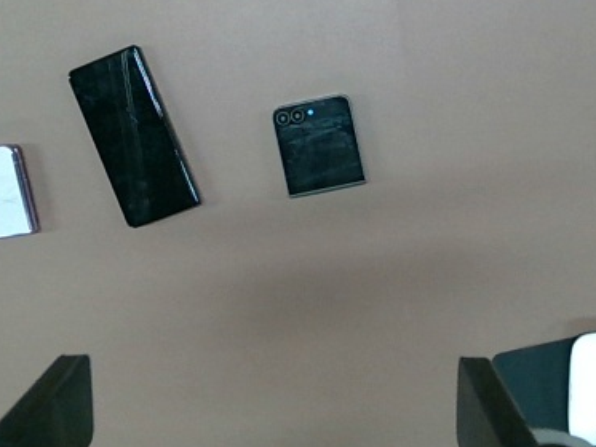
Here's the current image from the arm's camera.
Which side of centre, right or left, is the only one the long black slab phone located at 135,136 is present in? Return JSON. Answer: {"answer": "left"}
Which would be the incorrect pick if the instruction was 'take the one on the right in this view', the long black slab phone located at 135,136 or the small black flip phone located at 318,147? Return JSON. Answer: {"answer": "the long black slab phone"}
